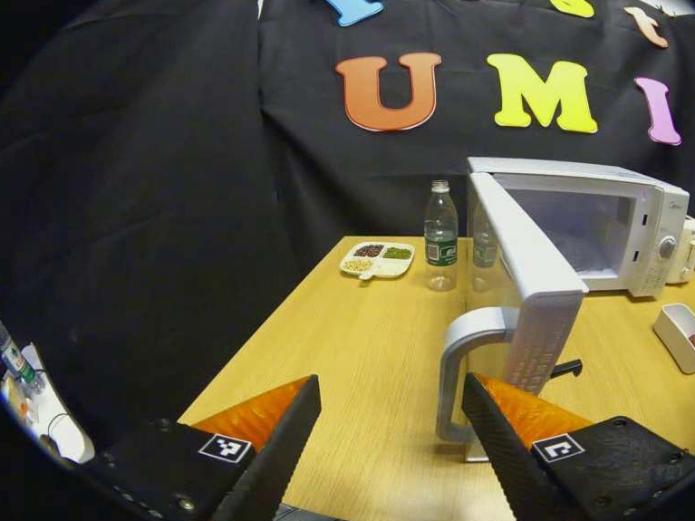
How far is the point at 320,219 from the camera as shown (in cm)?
87.2

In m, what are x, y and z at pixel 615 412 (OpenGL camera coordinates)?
(0.286, -0.202, -0.171)

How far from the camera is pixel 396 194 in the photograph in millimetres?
777

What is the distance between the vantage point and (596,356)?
0.260 meters

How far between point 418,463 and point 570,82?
103.9cm

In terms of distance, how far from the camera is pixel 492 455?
82 millimetres

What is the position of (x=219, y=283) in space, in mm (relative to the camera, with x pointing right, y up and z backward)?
(-364, -71, -763)

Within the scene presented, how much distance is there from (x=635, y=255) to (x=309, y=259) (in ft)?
2.846

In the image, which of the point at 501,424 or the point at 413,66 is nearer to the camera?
the point at 501,424

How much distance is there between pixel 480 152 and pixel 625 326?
613 mm

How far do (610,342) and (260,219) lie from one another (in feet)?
2.866

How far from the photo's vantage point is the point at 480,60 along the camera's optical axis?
1.848 feet

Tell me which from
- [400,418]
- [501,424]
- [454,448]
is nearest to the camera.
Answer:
[501,424]

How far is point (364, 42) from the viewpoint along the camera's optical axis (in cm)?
61.7

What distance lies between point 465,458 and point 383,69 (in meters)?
0.941

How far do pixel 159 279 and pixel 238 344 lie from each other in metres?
0.343

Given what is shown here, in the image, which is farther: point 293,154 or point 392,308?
point 293,154

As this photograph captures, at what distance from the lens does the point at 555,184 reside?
0.311 meters

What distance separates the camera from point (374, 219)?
0.826m

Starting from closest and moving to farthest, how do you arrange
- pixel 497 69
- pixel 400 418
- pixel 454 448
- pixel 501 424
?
pixel 501 424 → pixel 454 448 → pixel 400 418 → pixel 497 69

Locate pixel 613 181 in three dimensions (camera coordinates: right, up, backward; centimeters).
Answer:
(37.7, 13.3, -27.0)

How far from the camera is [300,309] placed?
0.496 meters

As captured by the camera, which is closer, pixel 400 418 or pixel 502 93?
pixel 400 418
